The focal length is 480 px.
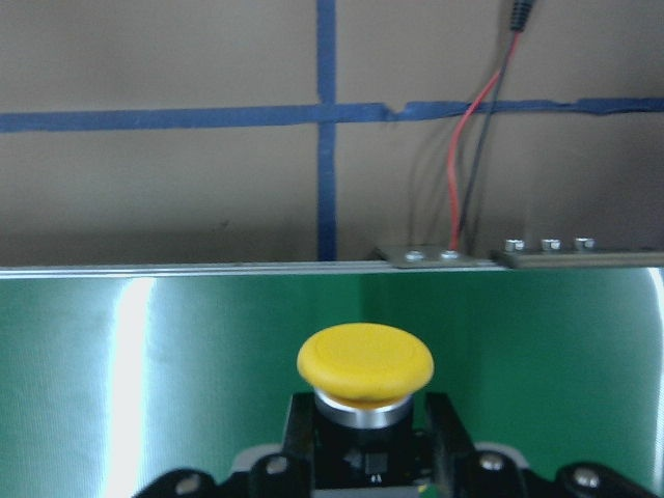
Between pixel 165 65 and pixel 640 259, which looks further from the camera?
pixel 165 65

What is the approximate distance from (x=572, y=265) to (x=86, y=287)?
0.20m

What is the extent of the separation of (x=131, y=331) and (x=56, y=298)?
0.109 feet

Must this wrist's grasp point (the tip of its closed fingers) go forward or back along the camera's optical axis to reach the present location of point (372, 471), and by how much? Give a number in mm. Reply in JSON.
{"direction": "back", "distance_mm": 25}

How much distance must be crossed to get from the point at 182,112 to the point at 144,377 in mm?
138

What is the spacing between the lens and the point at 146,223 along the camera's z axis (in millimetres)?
264

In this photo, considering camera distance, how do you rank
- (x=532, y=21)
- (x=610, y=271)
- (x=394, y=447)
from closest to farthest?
(x=394, y=447), (x=610, y=271), (x=532, y=21)

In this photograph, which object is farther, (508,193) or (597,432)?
(508,193)

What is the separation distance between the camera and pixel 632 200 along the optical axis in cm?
26.0

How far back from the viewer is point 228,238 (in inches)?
10.41

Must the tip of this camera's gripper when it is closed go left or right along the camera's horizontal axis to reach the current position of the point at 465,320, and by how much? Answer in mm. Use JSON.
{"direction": "right", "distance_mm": 42}

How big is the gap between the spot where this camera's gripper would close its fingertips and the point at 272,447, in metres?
0.06

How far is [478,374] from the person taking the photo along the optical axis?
0.658 feet

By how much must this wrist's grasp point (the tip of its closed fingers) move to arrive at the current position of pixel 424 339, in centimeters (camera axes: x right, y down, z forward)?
(2.6, -2.0, 3.9)

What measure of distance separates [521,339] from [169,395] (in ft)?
0.49

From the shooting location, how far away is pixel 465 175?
26.0cm

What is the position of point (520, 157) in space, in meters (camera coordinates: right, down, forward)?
(0.100, -0.049, 0.258)

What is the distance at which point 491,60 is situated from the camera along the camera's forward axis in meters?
0.25

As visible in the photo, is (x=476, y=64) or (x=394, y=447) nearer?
(x=394, y=447)

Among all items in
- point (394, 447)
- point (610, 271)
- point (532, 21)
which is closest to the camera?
point (394, 447)

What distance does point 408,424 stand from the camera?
0.14m

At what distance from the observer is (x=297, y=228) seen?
0.865ft

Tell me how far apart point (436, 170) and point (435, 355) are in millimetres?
106

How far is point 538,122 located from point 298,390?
0.18 meters

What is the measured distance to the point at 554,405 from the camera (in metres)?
0.20

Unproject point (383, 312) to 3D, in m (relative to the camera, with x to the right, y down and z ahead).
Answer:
(0.020, 0.026, 0.197)

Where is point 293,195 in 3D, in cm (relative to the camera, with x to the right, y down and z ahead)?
(-2.2, -2.9, 26.1)
